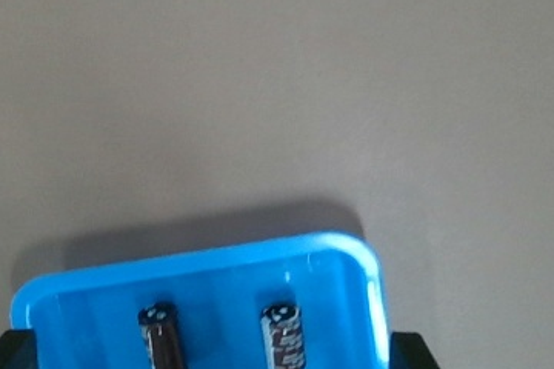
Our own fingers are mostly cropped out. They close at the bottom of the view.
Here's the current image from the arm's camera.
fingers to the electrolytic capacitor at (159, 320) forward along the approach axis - 25 cm.
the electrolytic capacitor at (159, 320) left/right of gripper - Left.
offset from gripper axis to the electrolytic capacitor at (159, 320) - 6 cm left, then 9 cm down.
